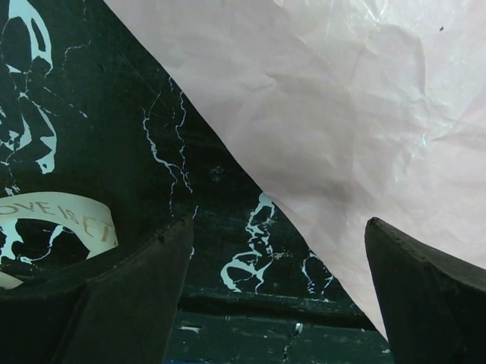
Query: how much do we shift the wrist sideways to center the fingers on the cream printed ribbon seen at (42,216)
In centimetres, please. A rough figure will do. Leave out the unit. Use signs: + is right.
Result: -12
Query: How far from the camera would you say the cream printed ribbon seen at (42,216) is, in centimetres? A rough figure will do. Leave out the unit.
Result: 17
